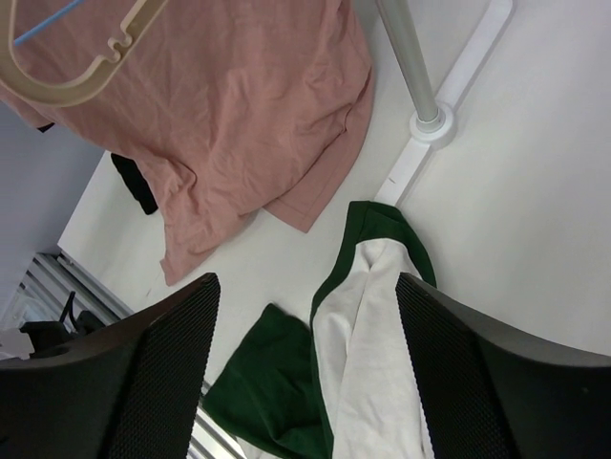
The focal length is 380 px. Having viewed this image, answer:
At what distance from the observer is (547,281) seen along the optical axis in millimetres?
406

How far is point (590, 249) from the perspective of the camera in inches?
15.63

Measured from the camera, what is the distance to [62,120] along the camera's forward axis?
0.480 metres

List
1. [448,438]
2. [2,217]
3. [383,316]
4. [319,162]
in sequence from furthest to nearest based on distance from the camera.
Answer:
[2,217], [319,162], [383,316], [448,438]

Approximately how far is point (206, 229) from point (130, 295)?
21.1 centimetres

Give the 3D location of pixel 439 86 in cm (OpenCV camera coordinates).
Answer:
(17.6, -19.8, 50.1)

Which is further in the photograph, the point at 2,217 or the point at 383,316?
the point at 2,217

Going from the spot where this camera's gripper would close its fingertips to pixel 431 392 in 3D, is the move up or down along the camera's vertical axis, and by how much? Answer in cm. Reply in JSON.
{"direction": "down", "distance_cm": 2.7}

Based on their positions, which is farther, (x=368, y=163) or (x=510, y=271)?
(x=368, y=163)

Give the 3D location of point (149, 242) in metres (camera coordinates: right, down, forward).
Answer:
(-0.281, 0.015, 0.656)

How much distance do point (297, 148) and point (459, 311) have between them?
1.535 ft

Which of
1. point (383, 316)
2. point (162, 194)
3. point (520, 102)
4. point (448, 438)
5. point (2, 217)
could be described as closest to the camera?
point (448, 438)

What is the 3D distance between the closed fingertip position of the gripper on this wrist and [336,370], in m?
0.293

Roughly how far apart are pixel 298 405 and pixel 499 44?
519 mm

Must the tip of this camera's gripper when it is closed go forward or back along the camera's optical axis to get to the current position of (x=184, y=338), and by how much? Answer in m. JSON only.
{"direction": "back", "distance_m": 0.037}

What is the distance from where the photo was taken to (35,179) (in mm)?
713

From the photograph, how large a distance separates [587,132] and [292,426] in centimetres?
47.3

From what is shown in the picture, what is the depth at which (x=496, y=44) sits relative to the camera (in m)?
0.481

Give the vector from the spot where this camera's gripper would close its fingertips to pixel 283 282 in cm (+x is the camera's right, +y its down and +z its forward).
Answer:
(-3.6, 5.0, 38.6)

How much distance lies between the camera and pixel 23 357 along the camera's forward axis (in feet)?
1.584

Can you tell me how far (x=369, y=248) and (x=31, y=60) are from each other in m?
0.452

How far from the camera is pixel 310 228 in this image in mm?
535

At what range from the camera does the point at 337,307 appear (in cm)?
43.4

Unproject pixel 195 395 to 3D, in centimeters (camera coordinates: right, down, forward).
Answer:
(-3.7, 5.3, 12.1)

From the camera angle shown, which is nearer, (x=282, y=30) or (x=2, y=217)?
(x=282, y=30)

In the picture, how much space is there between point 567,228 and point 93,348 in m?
0.470

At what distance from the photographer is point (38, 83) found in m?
0.244
